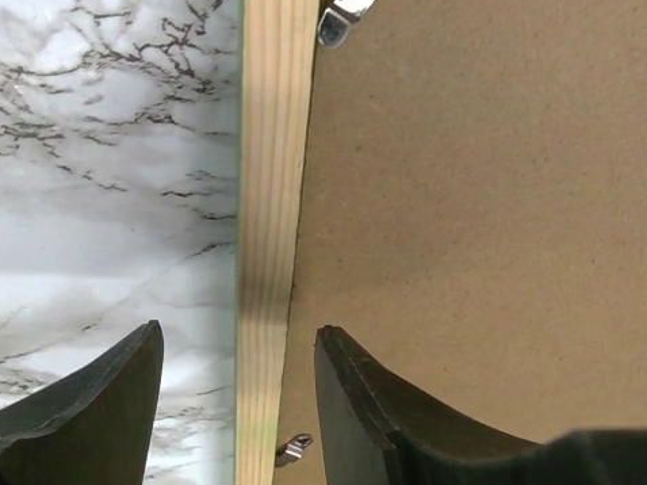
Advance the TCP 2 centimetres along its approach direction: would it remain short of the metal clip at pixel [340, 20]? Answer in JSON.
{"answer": true}
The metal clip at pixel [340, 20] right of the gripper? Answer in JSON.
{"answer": true}
